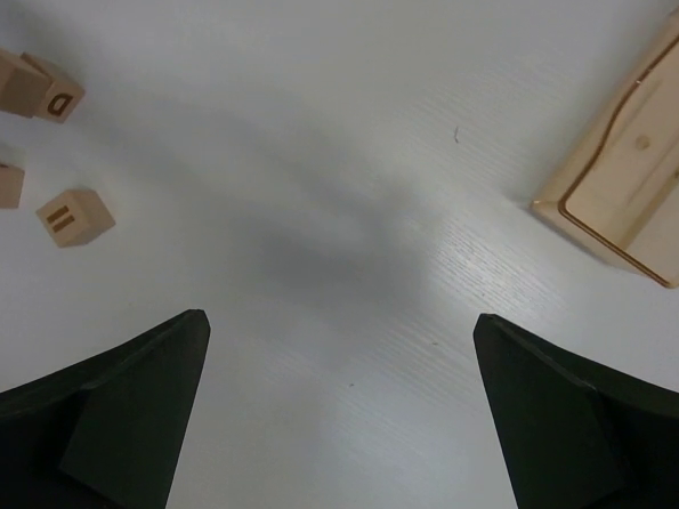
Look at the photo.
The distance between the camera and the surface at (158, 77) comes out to 319 millimeters.
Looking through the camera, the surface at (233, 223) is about 324 millimeters away.
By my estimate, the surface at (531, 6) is 291 millimeters from the camera.
